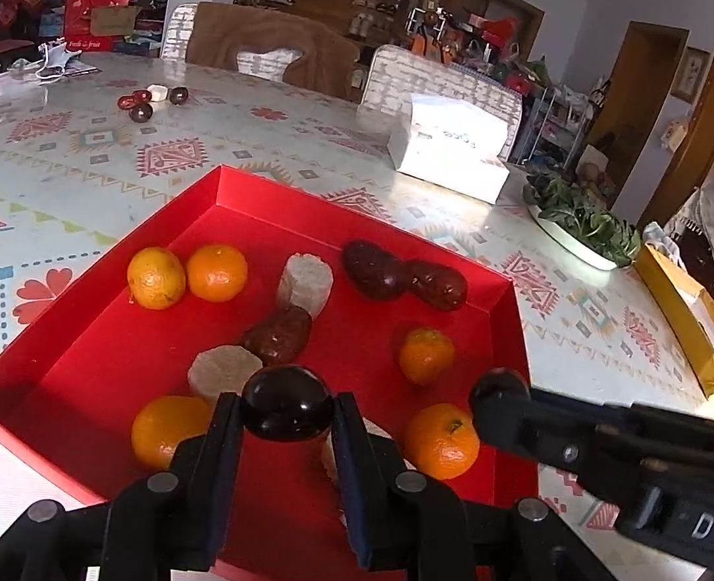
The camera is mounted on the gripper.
Q: How far does the spot at 432,246 lie from the point of view of this shot?
A: 0.283 m
Q: distance the red tray at 106,338 and the tangerines at 443,439
A: 0.168 m
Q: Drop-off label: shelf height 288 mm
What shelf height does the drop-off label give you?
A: The label gives a shelf height of 288 mm.
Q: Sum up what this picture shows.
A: A black gripper holds a dark, shiny round object over a red tray of fruit and other food pieces on a patterned table in a cluttered room.
Q: Okay, how far behind the dark round fruit at 288,403 does the tangerines at 443,439 sit?
A: 0.058 m
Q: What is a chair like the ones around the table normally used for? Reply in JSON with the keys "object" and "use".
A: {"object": "chair", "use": "sitting on"}
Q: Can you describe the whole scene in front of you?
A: A red tray holding orange citrus fruits, pale chunks and dark reddish-brown wrinkled items sits on a table with a patterned covering, and my black gripper holds a shiny dark round object above it. Further back on the table are a white box, a dish of leafy greens and a few small items. Behind the table there are chairs, cluttered shelves and wooden doors.
